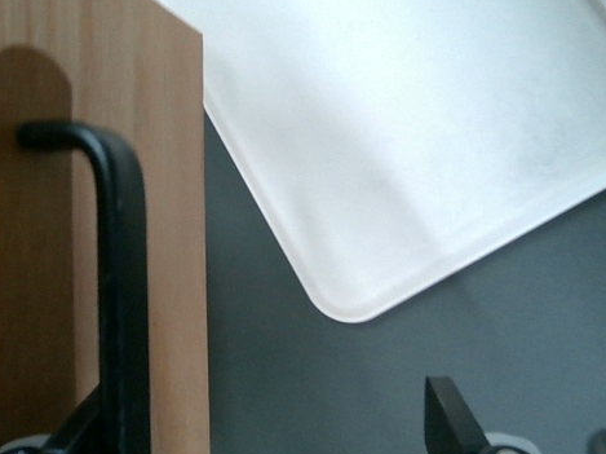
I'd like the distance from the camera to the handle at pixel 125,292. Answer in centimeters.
Approx. 12.3 centimeters
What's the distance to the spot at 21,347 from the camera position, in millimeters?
Approx. 142 millimeters
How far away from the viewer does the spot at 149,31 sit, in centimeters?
Approx. 20.9 centimeters
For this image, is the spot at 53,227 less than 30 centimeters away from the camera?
Yes
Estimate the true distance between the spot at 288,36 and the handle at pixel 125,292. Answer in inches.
Approx. 12.2 inches
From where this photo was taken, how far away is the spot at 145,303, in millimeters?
Approx. 129 millimeters
